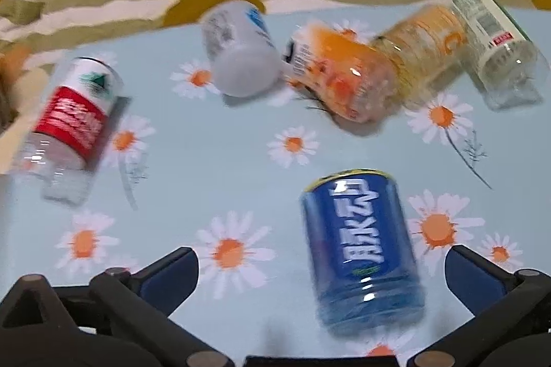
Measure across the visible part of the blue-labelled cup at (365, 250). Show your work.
Physical size ≈ 5.9 cm
Opposite edges: (310, 261), (410, 243)
Size in the image = √((410 − 310)² + (261 − 243)²) = 102 px
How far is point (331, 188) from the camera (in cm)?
22.3
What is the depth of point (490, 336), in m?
0.07
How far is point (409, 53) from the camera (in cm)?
28.4
